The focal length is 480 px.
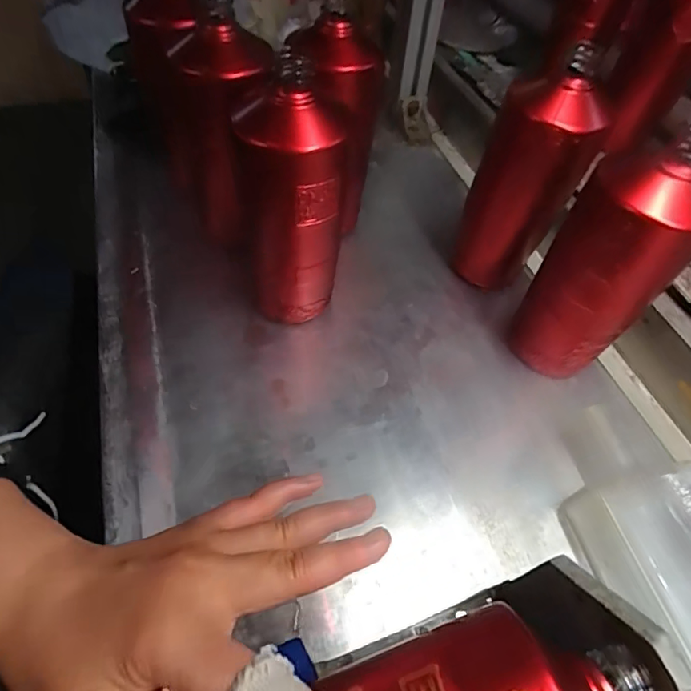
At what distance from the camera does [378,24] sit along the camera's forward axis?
23.65 inches

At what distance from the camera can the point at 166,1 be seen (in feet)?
1.280

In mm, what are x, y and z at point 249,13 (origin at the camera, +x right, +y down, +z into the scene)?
(-145, -500, 691)

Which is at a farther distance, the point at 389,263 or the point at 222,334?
the point at 389,263

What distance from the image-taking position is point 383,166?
620 millimetres

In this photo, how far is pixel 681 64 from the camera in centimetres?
52.3

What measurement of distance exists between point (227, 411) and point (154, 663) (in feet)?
0.667

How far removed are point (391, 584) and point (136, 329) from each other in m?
0.280

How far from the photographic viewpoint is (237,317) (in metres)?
0.425

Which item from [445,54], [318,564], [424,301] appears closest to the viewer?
[318,564]

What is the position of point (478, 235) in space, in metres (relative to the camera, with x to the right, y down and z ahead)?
(0.129, -0.108, 0.462)

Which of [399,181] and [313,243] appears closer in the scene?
[313,243]

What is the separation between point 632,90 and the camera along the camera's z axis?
21.48 inches

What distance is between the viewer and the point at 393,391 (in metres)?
0.403

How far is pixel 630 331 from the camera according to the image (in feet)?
1.557

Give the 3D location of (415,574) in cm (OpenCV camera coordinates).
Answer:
(4.7, 15.2, 32.9)

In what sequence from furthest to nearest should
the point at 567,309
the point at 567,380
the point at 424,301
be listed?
the point at 424,301 > the point at 567,380 > the point at 567,309

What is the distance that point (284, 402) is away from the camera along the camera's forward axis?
0.388m

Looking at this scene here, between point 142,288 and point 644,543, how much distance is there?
1.411 ft

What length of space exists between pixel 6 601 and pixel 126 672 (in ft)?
0.214

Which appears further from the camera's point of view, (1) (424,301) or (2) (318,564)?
(1) (424,301)

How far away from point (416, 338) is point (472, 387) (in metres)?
0.067

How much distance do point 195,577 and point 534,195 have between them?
1.255ft
